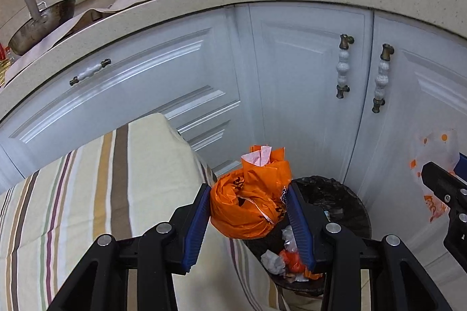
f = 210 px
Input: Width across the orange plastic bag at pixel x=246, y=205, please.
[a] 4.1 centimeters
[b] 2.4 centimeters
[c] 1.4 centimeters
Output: a
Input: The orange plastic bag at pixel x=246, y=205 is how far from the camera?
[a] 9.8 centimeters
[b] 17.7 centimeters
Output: a
